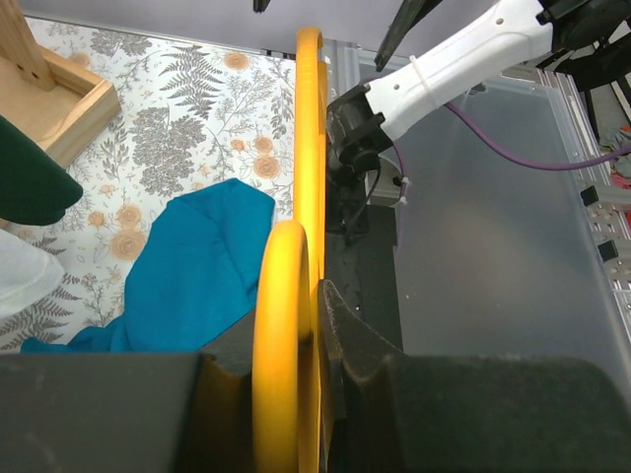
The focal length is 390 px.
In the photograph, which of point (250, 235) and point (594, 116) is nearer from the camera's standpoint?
point (250, 235)

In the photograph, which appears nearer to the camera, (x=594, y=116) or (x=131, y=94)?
(x=131, y=94)

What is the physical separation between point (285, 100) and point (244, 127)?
3.68 inches

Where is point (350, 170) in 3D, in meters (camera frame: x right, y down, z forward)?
(0.060, -0.097, 0.544)

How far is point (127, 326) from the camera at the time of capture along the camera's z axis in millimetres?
386

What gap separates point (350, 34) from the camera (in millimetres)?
708

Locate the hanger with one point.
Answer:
(296, 296)

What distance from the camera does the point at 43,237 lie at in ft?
1.534

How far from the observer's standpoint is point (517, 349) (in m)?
0.545

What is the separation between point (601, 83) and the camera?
1.689 m

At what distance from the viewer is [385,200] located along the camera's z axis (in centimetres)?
59.5

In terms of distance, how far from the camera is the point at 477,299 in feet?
1.853

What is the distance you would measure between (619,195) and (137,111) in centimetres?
82.3

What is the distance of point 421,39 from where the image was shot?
0.714 metres

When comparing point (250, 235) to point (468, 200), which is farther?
point (468, 200)

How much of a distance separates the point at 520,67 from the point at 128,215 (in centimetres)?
81.9

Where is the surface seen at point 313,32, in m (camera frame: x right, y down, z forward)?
(0.003, -0.104, 0.192)

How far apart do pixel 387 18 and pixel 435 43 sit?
0.111m
